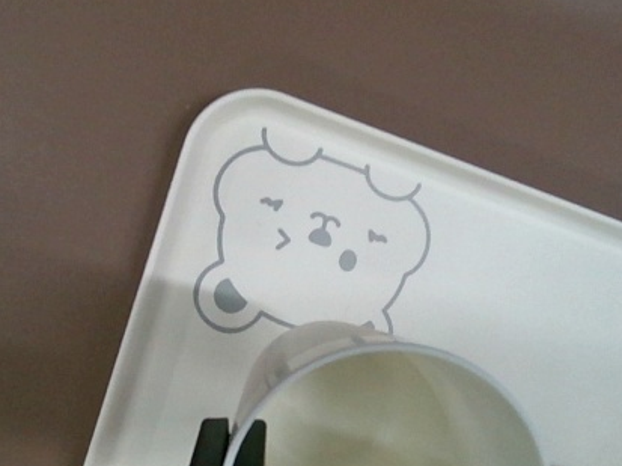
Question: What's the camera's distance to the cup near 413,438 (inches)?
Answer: It's roughly 7.8 inches from the lens.

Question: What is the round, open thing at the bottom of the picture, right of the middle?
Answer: A pale cup

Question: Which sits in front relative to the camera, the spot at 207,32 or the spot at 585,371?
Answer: The spot at 207,32, it seems.

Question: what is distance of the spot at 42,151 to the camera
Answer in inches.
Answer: 9.2 inches from the camera.

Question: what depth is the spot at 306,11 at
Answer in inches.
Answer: Its depth is about 10.4 inches.

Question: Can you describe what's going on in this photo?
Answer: A white tray with rounded corners and a raised rim sits on a plain brown surface, with a grey cartoon animal face printed near its corner. A pale, open cup is at the bottom of the view, covering part of the drawing. Dark gripper tips are visible at the cup's left edge.

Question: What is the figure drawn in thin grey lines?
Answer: It is a cartoon animal that looks like a bear, printed on a white surface.

